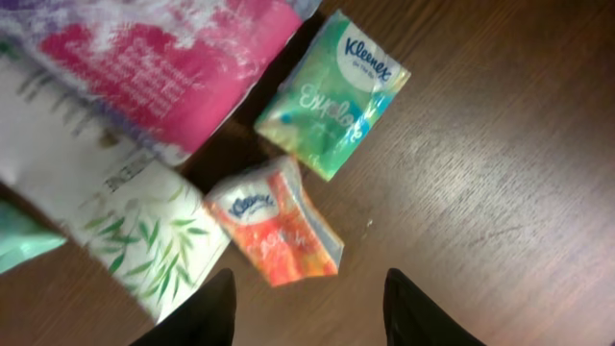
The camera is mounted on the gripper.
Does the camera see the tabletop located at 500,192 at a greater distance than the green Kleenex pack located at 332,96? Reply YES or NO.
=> YES
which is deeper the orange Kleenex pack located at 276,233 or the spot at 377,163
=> spot at 377,163
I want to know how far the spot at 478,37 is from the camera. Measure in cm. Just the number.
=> 20
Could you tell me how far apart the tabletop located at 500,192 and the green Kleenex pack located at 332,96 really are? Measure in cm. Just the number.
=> 17
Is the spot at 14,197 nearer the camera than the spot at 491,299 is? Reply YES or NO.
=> YES
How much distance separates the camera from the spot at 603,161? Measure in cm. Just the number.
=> 24
